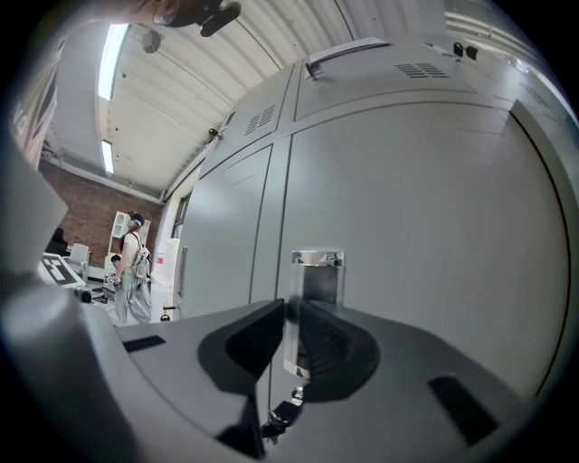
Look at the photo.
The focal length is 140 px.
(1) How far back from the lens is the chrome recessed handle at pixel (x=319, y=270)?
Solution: It's roughly 10.7 cm from the lens.
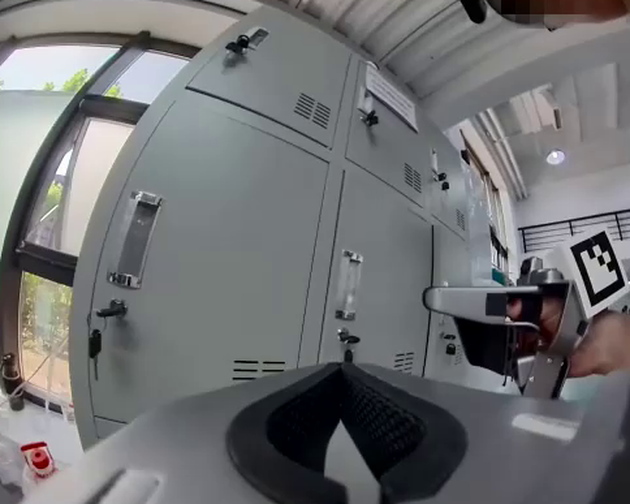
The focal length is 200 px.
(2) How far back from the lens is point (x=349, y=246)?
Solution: It's roughly 32.0 cm from the lens.
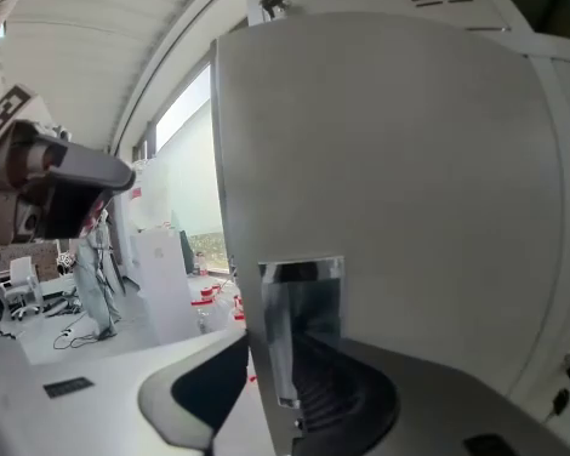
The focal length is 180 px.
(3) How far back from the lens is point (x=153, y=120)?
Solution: It's roughly 212.5 cm from the lens.
